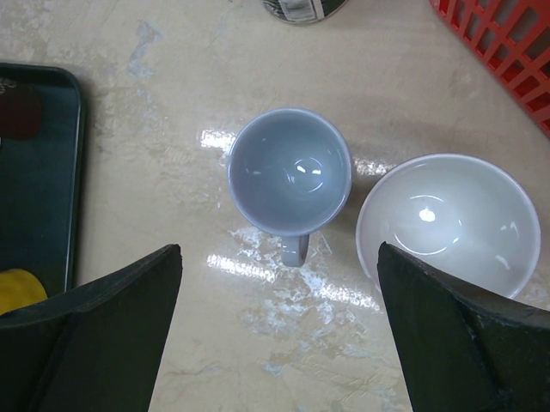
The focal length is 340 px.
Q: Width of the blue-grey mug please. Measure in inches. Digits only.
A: 3.3
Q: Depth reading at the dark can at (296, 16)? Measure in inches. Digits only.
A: 11.5
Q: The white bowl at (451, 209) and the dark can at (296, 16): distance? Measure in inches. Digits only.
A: 8.4
